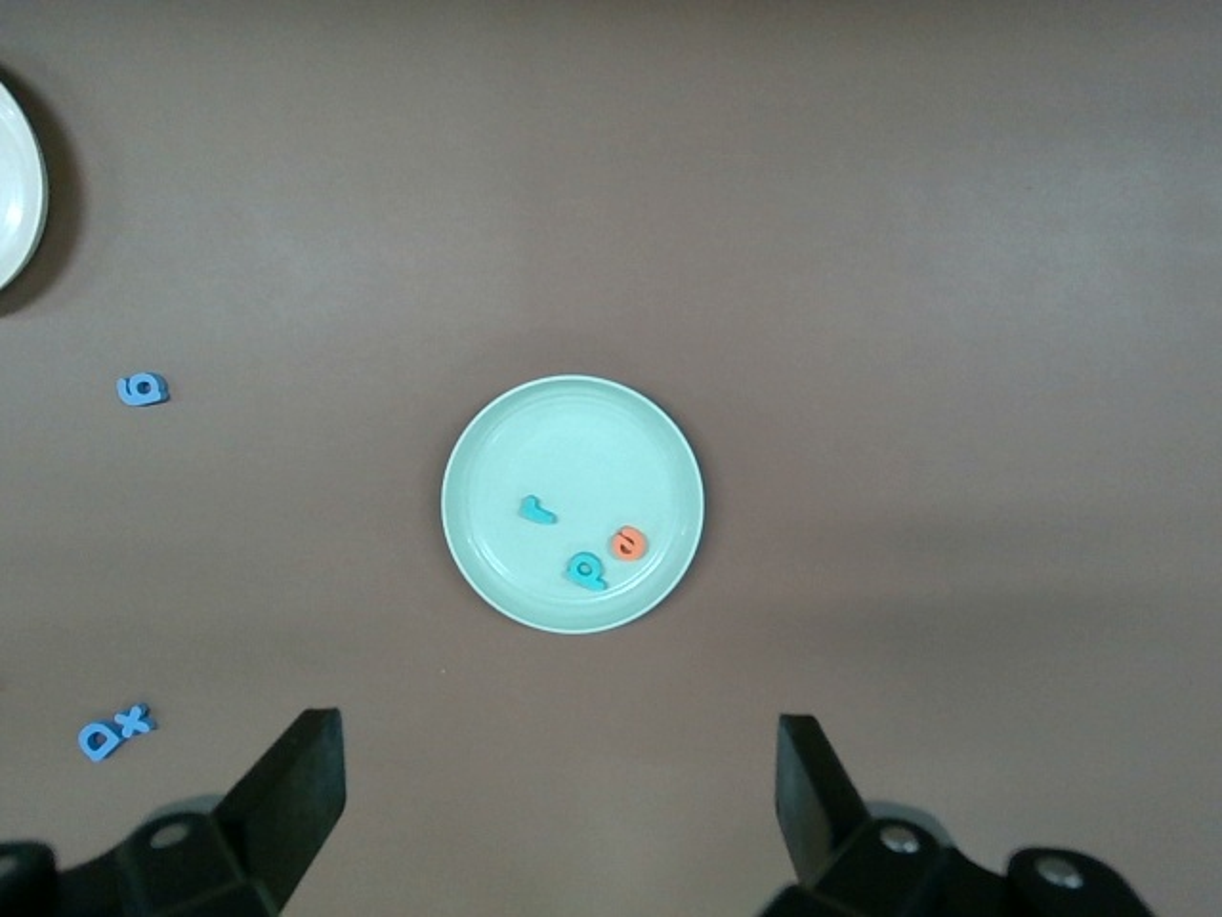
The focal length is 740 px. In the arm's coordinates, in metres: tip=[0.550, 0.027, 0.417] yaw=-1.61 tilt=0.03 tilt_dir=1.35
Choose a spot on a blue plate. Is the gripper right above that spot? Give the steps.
Blue plate: at (569, 491)
Where the gripper would land: (614, 479)
Offset right in the picture ≈ -0.035 m
Offset up in the picture ≈ -0.009 m
Picture right, in the arm's axes = (cos(yaw), sin(yaw)) = (cos(-1.61), sin(-1.61)) = (-0.039, -0.999)
Picture up, in the arm's axes = (-sin(yaw), cos(yaw)) = (0.999, -0.039)
Move = offset right × picture right + offset up × picture up = -0.035 × (-0.039, -0.999) + (-0.009) × (0.999, -0.039) = (-0.008, 0.035) m
Goal = tip + move = (0.550, 0.027) + (-0.008, 0.035) = (0.542, 0.062) m
Distance to move = √((-0.008)² + 0.035²) = 0.036 m
Lined up (within 0.02 m)? 0.036 ≥ 0.02, so no
